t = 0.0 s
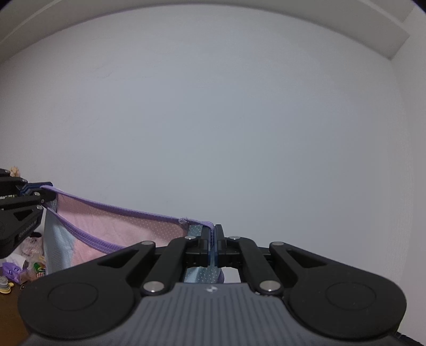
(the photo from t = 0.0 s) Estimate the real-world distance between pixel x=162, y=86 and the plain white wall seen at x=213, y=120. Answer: 11.1 inches.
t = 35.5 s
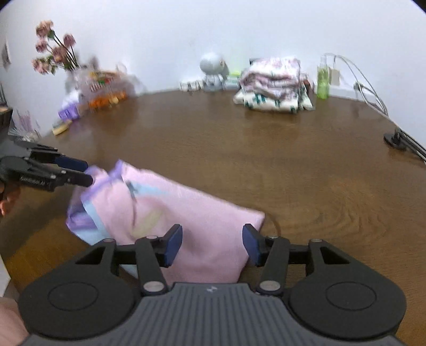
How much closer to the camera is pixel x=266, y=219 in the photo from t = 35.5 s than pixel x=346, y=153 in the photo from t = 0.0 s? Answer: 19.5 inches.
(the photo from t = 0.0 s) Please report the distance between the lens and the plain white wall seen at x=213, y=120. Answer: 29.2 inches.
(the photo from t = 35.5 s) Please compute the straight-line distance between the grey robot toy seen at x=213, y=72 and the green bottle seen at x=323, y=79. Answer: 13.9 inches.
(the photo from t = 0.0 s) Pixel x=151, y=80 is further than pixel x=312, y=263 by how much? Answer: 27.7 inches.
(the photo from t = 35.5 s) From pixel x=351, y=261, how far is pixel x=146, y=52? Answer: 35.1 inches.
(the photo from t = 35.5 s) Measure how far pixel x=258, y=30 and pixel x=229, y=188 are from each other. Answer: 22.4 inches.
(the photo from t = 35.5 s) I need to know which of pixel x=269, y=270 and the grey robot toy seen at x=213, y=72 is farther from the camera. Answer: The grey robot toy seen at x=213, y=72.
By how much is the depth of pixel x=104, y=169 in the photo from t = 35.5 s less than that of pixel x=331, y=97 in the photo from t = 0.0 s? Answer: 15.3 inches.
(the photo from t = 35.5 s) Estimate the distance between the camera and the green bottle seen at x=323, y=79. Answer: 17.7 inches.
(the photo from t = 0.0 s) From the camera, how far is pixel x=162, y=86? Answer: 30.3 inches.
